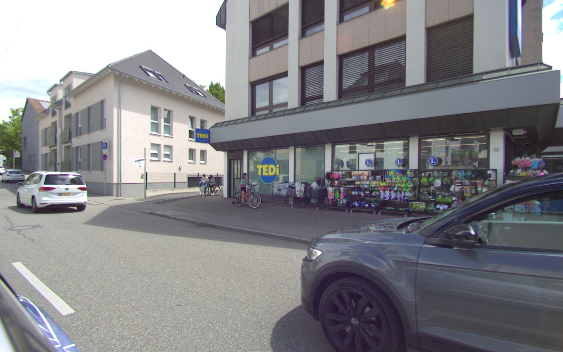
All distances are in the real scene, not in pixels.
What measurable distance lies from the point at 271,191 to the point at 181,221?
15.8ft

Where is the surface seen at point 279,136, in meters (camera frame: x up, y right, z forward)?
(1.55, 0.10, 12.21)

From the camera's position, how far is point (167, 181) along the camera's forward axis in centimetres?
2417

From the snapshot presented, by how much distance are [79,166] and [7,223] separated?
19396 mm

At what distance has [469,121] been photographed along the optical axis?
310 inches

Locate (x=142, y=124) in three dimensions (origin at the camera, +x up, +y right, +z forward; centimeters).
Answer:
(368, -1011, 2190)

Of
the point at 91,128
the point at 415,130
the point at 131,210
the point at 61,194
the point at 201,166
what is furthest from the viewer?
the point at 201,166

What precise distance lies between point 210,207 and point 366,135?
750 cm

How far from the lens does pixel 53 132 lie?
32713 millimetres

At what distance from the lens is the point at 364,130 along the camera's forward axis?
9.83m

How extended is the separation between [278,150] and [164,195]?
9.60m

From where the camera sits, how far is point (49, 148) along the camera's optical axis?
3306 cm

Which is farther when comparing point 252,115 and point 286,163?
point 252,115

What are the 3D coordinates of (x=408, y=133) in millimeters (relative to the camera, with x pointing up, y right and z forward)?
(1234, 4031, 9004)

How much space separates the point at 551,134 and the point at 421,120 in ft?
18.3

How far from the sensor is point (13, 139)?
209 feet

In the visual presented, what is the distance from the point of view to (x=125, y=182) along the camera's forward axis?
20.7m

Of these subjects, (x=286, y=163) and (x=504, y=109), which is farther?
(x=286, y=163)

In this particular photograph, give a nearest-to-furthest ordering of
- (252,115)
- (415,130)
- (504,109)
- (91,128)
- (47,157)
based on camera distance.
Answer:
(504,109)
(415,130)
(252,115)
(91,128)
(47,157)

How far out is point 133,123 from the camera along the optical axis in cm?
2117

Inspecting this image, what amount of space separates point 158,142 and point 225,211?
46.9 ft

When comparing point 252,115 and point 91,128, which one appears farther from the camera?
point 91,128

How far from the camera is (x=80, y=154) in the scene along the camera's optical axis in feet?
85.4
